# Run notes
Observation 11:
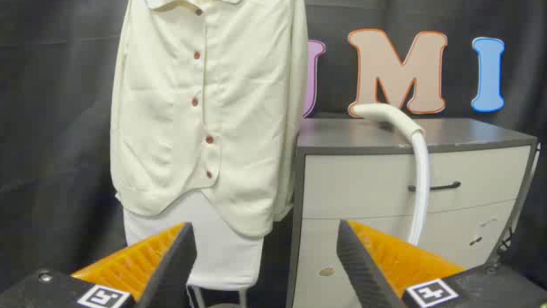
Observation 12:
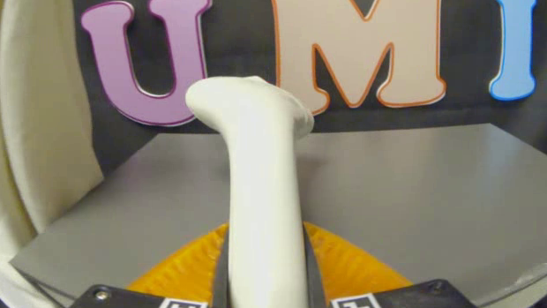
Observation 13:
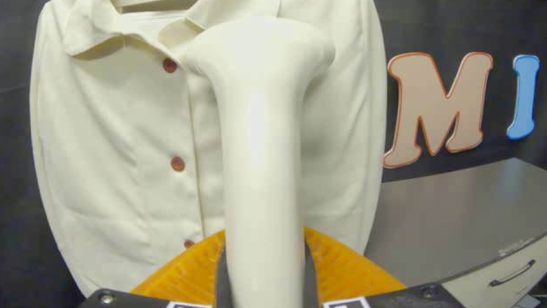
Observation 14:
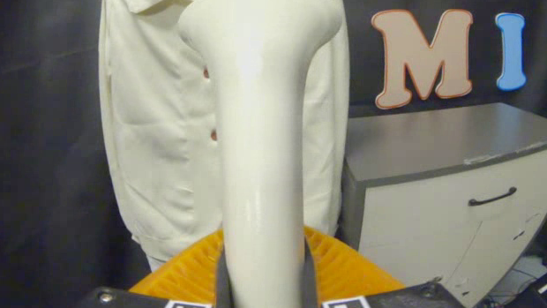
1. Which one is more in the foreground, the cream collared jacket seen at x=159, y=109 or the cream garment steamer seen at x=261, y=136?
cream garment steamer
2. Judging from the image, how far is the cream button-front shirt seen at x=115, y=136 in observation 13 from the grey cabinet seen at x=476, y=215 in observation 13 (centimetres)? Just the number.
52.3
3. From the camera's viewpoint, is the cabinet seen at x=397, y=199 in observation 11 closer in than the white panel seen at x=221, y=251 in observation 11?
Yes.
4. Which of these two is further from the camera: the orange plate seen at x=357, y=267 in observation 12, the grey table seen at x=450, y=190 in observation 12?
grey table
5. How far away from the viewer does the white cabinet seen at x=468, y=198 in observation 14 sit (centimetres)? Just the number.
40.4
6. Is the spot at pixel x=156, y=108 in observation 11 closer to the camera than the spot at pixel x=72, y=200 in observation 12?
No.
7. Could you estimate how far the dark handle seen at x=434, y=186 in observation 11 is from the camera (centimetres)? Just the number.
48.6
